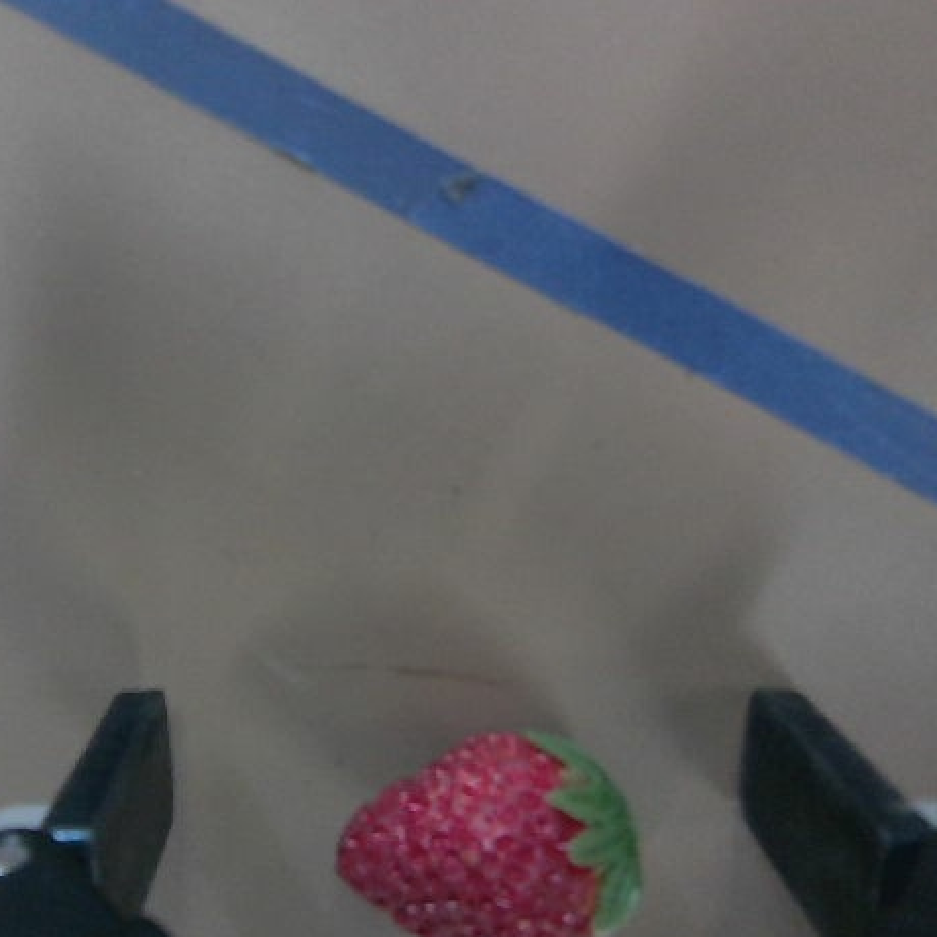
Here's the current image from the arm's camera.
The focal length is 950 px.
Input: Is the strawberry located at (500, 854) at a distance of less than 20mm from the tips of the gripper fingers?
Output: No
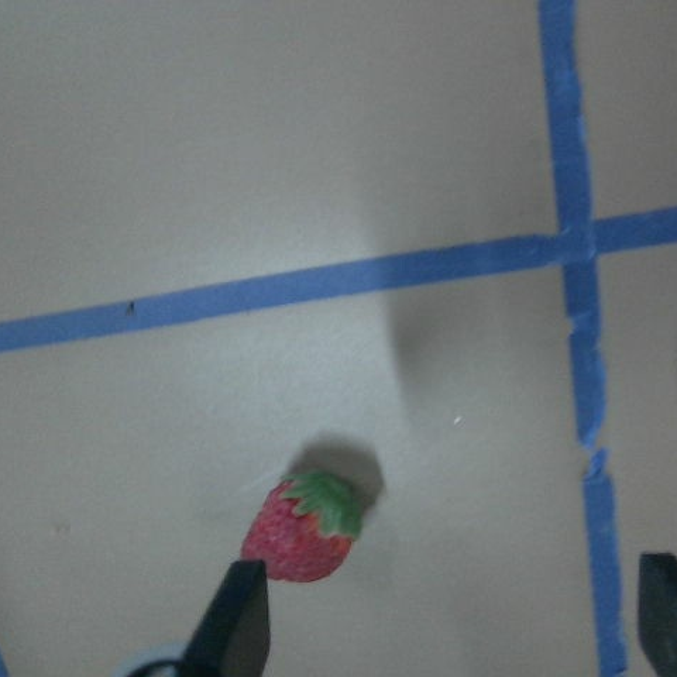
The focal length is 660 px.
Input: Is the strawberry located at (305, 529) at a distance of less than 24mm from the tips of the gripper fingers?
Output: No
